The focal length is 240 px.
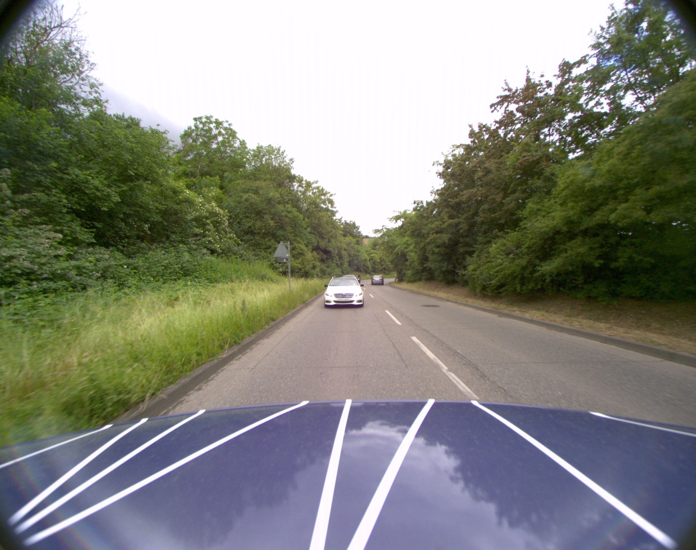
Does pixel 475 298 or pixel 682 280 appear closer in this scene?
pixel 682 280

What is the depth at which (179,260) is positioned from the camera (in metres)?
14.3

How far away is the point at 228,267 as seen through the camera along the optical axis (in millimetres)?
17559

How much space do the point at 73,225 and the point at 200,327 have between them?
9.18 m

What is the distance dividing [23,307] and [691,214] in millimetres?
13508

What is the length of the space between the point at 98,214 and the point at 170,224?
777 cm

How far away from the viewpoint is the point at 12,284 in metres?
6.24

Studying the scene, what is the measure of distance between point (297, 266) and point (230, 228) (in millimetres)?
7085

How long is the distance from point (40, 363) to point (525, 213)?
1281 centimetres

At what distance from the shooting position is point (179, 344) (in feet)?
12.6

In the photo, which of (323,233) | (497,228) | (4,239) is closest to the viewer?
(4,239)

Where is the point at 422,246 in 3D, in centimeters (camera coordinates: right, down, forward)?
(601, -252, 2009)

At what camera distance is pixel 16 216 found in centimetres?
722

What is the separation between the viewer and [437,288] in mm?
20028

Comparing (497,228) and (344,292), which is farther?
(497,228)

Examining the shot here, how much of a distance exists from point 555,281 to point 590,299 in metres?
1.14

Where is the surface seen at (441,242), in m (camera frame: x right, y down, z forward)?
(5.76, -2.19, 15.23)

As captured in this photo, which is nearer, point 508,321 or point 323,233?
point 508,321

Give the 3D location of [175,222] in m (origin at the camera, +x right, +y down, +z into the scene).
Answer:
(-13.25, -4.18, 18.60)

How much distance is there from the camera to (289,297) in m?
10.5

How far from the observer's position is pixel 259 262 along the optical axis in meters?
21.4

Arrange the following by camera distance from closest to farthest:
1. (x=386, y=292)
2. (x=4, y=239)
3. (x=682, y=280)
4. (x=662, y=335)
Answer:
(x=662, y=335), (x=682, y=280), (x=4, y=239), (x=386, y=292)

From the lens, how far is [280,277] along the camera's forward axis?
68.3ft
